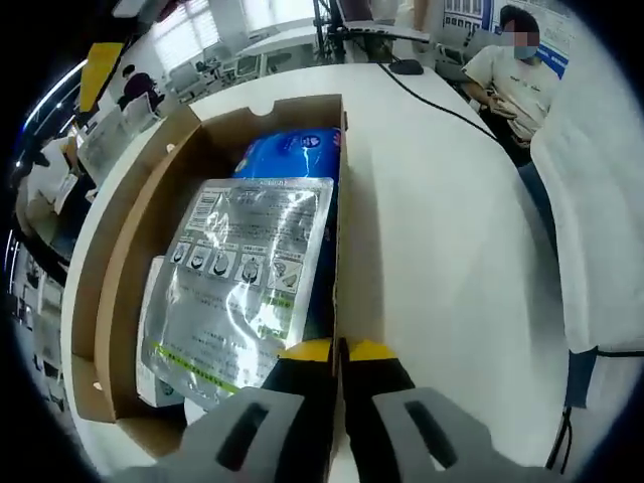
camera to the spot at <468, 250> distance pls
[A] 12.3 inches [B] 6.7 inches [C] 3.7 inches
B
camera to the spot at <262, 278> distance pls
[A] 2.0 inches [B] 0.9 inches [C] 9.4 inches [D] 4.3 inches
D
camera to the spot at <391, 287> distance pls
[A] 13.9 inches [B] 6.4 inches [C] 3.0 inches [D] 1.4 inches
B
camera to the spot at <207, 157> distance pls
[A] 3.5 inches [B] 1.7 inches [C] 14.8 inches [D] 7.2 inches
D
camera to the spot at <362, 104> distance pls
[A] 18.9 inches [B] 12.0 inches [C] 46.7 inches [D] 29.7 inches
B
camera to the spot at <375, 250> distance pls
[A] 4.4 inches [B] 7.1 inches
B
